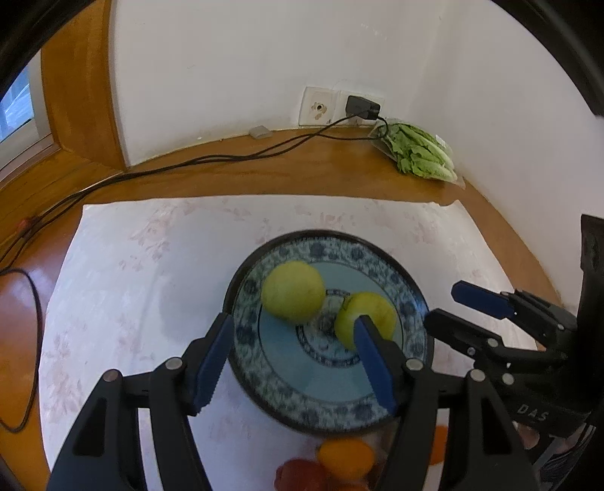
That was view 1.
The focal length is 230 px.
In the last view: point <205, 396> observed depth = 70 mm
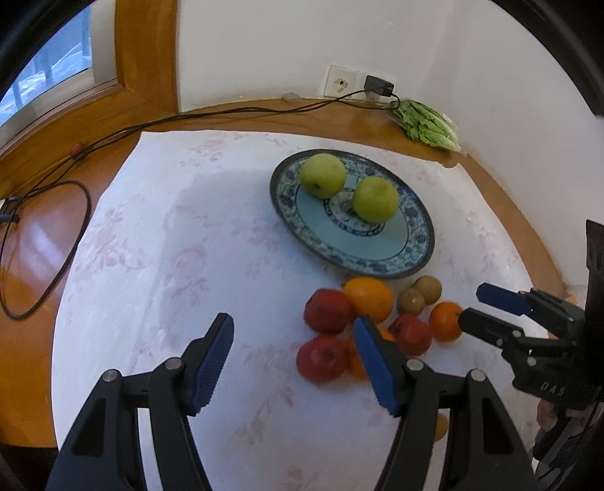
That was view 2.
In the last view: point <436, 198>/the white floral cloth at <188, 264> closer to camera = the white floral cloth at <188, 264>
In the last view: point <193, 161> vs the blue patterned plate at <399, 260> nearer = the blue patterned plate at <399, 260>
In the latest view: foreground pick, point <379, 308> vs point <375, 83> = point <379, 308>
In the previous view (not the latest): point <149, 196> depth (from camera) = 243 mm
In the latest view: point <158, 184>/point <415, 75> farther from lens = point <415, 75>
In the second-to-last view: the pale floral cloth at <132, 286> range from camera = 165 mm
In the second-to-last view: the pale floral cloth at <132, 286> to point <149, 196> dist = 135 mm
